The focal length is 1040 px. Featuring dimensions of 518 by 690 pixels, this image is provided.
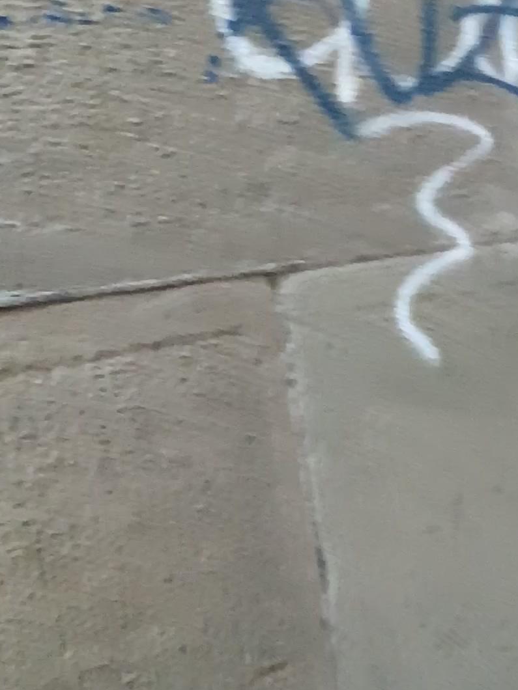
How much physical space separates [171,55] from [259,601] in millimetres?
665

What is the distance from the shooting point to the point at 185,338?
1.23 metres

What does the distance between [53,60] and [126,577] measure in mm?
572

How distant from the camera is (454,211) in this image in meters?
1.51

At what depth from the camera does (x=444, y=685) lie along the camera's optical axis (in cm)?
149

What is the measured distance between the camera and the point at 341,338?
1380mm

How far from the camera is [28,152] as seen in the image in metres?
1.12

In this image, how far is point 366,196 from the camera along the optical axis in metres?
1.40

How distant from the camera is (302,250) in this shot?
1360 millimetres

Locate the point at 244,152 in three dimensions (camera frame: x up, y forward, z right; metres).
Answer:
(0.24, 1.29, -0.02)

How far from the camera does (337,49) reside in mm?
1391

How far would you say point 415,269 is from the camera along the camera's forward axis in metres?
1.46

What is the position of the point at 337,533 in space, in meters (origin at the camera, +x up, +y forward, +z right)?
(-0.24, 1.37, 0.10)

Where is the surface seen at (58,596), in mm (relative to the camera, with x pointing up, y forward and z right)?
(-260, 1119, -207)

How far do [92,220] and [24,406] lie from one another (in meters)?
0.22
